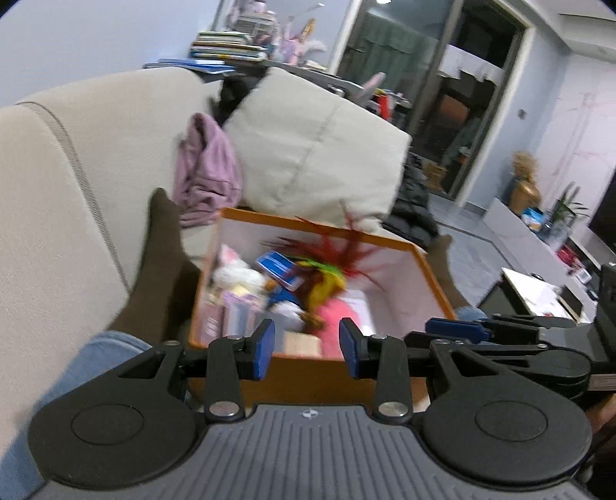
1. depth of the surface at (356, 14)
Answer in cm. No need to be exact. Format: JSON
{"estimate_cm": 159}
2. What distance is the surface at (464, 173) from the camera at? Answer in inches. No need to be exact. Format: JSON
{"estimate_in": 104}
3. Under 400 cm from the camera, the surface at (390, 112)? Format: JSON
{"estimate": true}
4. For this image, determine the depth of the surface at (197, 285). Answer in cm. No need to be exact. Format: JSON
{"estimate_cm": 38}
